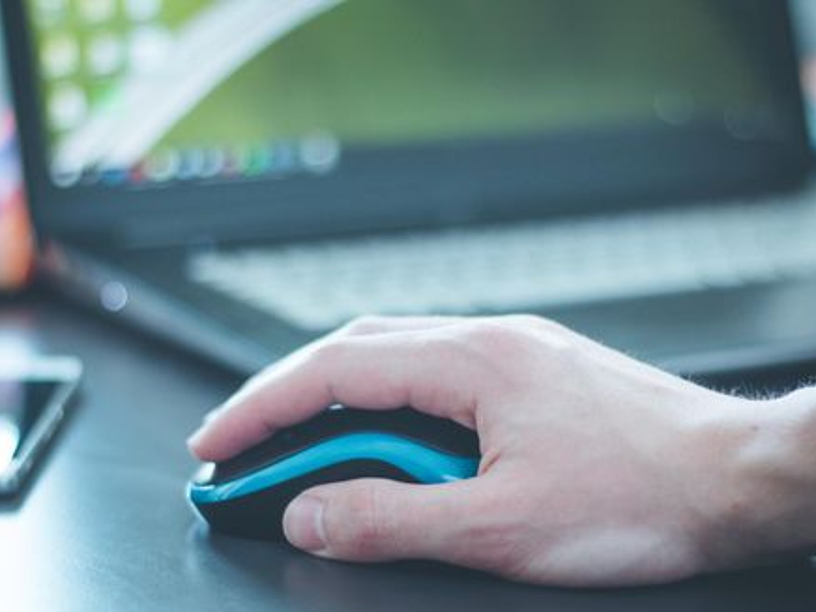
Give an estimate of the distance between pixel <498, 429> and the computer mouse at <330, 461>. Measure in m. Reply in plain English.
Answer: Close to 0.052 m.
Camera distance of the computer mouse at <330, 461>? Measure in m. Reply in plain English.
Answer: 0.529 m or so.
Which of pixel <498, 429> or pixel <249, 322> is the shorter distance from the camera? Reply in plain English.
Answer: The nearer one is pixel <498, 429>.
